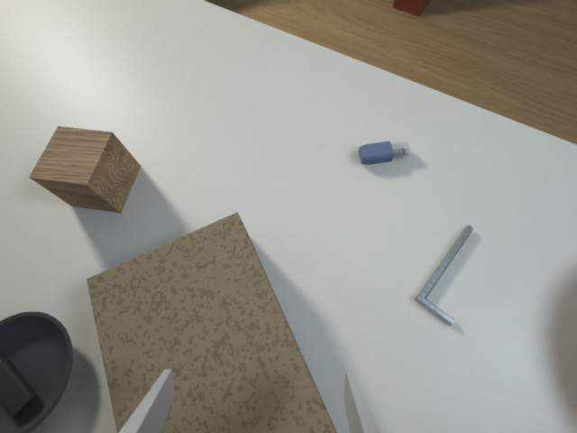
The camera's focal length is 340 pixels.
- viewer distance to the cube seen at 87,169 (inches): 10.5
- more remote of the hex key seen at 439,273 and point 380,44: point 380,44
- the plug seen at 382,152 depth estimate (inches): 11.7
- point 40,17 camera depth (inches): 17.2
